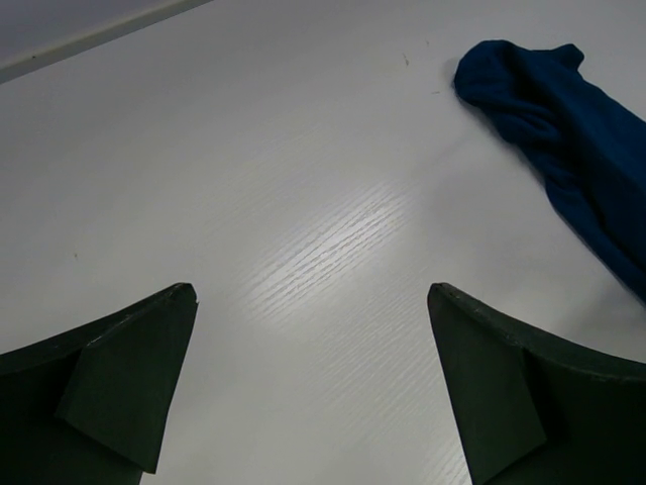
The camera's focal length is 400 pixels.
(1) Work out how far the spot at pixel (460, 402) is from the camera's viewpoint.
[A] 4.7 inches
[B] 10.2 inches
Solution: A
(2) Let me check the distance from the spot at pixel (558, 268) to the spot at pixel (467, 233).
[A] 2.1 inches
[B] 3.6 inches
Solution: B
(3) What depth does the camera see the spot at pixel (467, 233) at?
[A] 14.5 inches
[B] 27.8 inches
[C] 7.6 inches
Solution: A
(4) Could you tell me how far apart the spot at pixel (530, 408) and the spot at pixel (460, 402) really are?
[A] 1.7 inches
[B] 0.8 inches
Solution: A
(5) For the spot at pixel (492, 125) and the spot at pixel (530, 408), whose distance to the camera is larger?
[A] the spot at pixel (492, 125)
[B] the spot at pixel (530, 408)
Solution: A
(6) So how far away from us is the spot at pixel (361, 112) in this picture?
[A] 10.1 inches
[B] 16.1 inches
Solution: B
